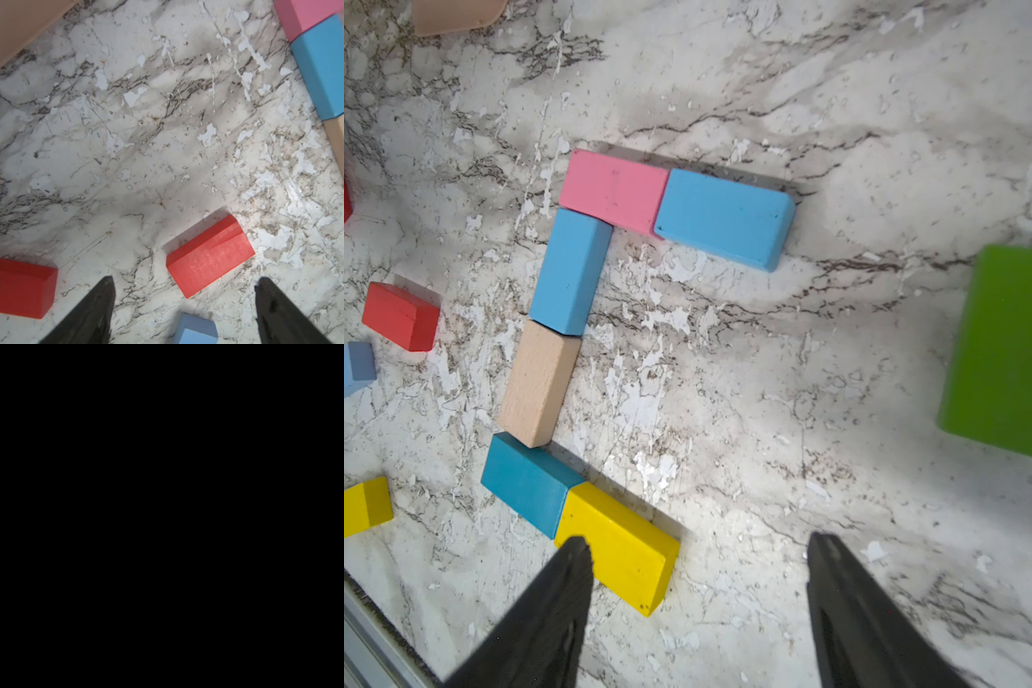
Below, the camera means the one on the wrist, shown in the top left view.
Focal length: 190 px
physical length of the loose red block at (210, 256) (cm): 6.0
